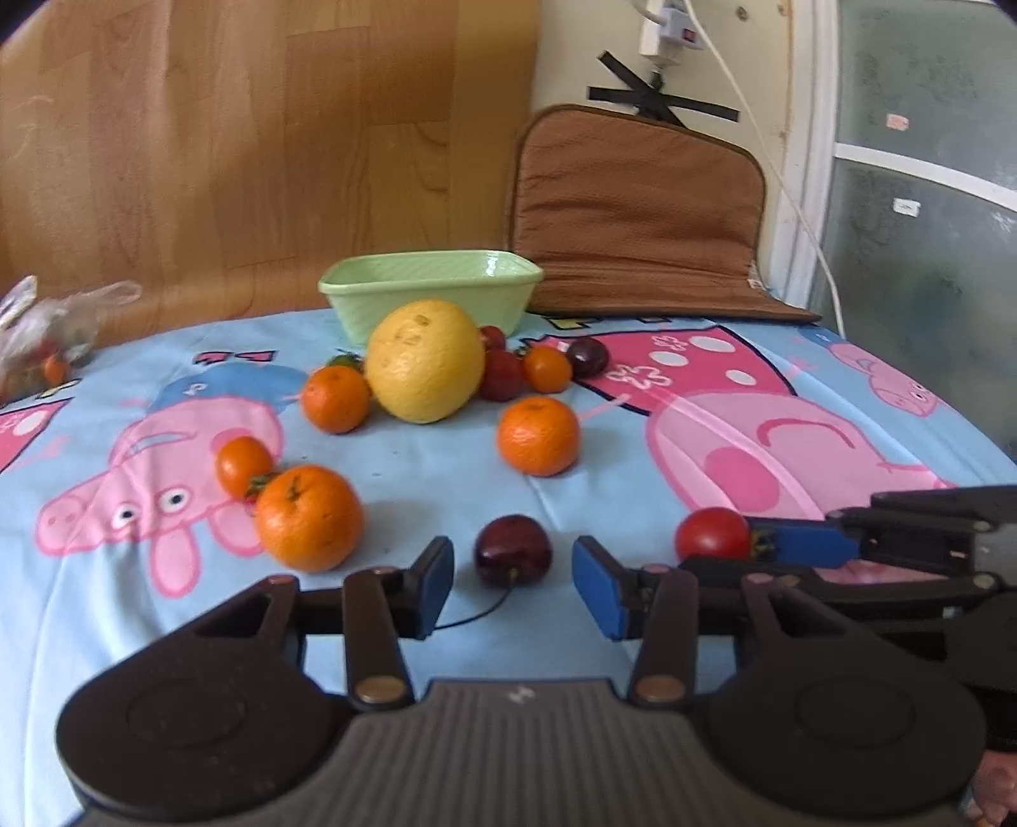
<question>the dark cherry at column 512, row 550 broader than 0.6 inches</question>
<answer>yes</answer>
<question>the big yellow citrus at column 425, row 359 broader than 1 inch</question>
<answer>yes</answer>
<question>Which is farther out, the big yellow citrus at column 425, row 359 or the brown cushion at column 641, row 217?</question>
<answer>brown cushion</answer>
